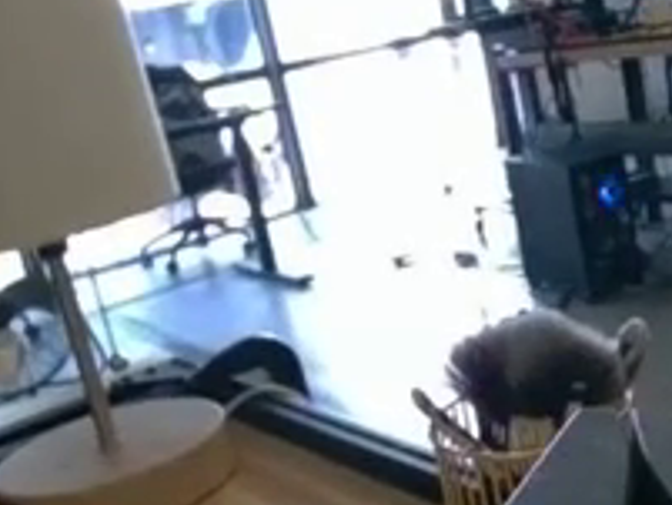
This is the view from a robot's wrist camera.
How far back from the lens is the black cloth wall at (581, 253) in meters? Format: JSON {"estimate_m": null}
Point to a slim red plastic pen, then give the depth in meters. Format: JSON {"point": null, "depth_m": null}
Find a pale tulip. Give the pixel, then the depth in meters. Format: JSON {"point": null, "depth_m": null}
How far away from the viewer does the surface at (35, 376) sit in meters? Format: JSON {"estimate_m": 3.96}
